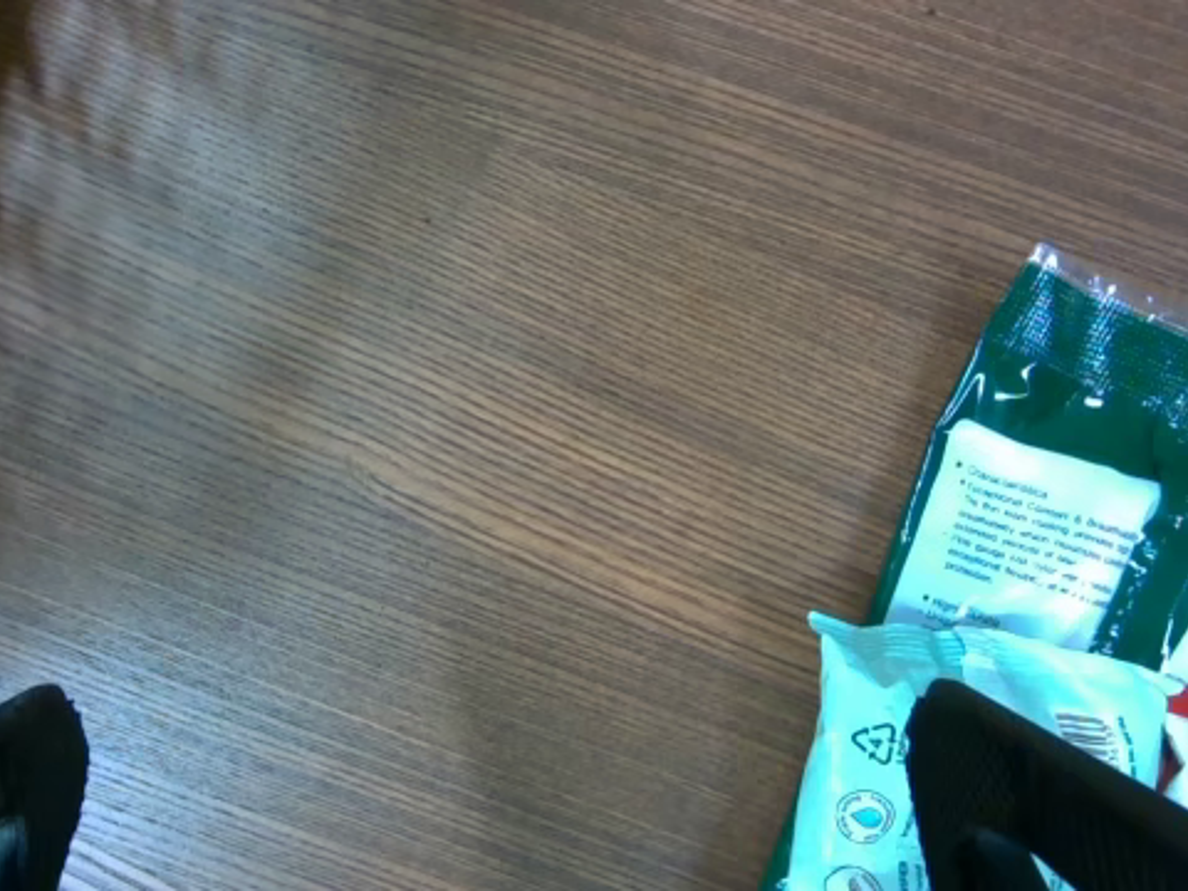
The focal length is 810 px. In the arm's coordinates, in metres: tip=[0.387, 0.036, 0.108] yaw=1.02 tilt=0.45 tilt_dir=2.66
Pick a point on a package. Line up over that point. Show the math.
Package: at (1090, 696)
Going straight down, the gripper lands at: (515, 572)
Gap right in the picture: about 0.134 m
Gap up in the picture: about -0.023 m
Picture right, in the arm's axes = (cos(yaw), sin(yaw)) = (cos(1.02), sin(1.02)) = (0.523, 0.852)
Picture up, in the arm's axes = (-sin(yaw), cos(yaw)) = (-0.852, 0.523)
Move = gap right * picture right + gap up * picture up = 0.134 * (0.523, 0.852) + (-0.023) * (-0.852, 0.523) = (0.090, 0.102) m
Target = tip + move = (0.387, 0.036) + (0.090, 0.102) = (0.477, 0.138) m
Length of the move = sqrt(0.090^2 + 0.102^2) = 0.136 m
Lined up before the move (within 0.02 m)? 0.136 >= 0.02, so no
